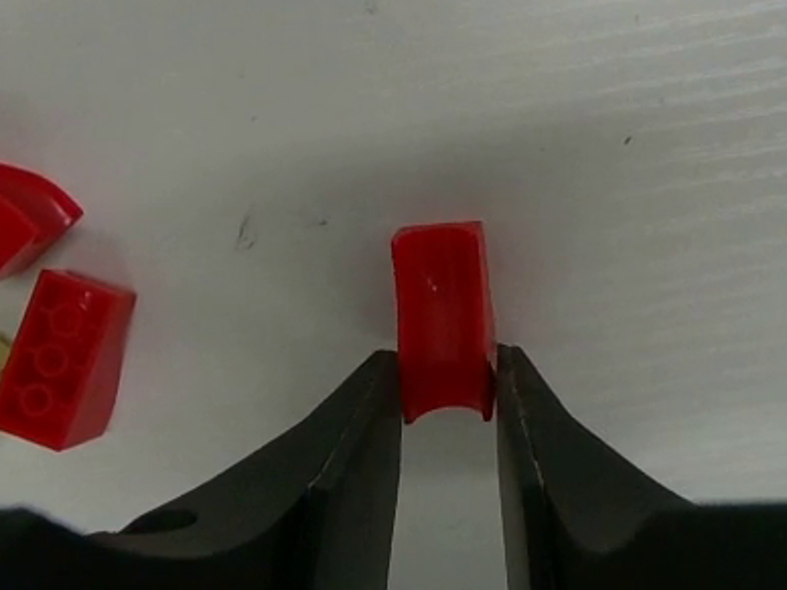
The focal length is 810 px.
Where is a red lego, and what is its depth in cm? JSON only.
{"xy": [55, 396], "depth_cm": 15.3}
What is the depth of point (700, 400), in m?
0.157
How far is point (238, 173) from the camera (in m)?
0.152
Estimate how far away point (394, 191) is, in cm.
15.0
